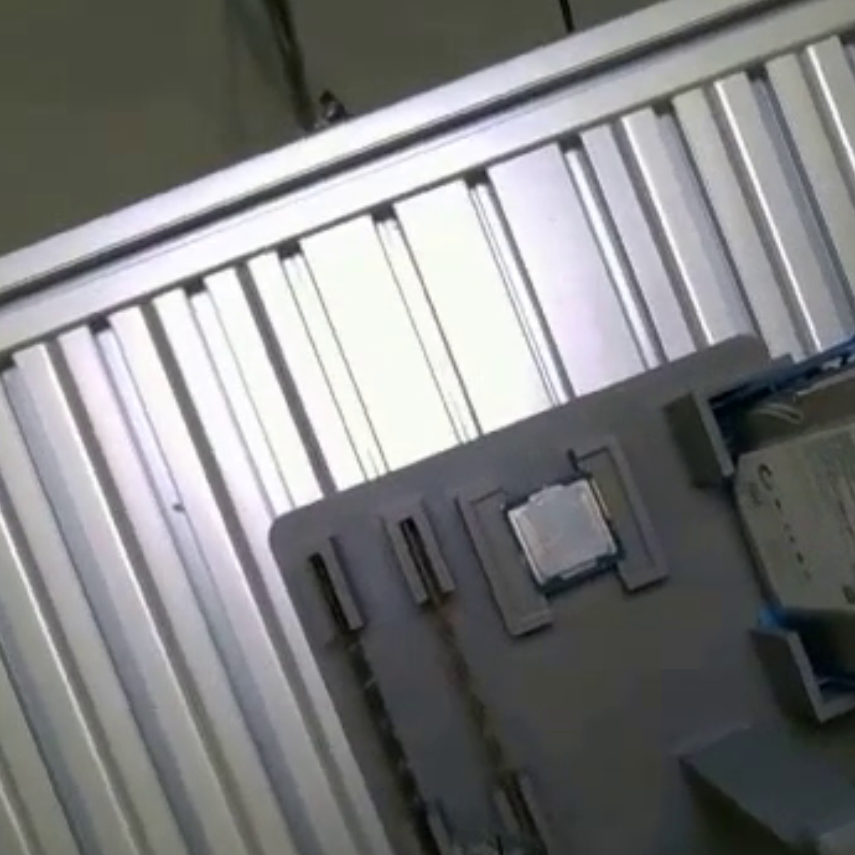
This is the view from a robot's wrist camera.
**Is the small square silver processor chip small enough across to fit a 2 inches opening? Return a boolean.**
true

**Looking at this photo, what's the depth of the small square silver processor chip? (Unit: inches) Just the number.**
14

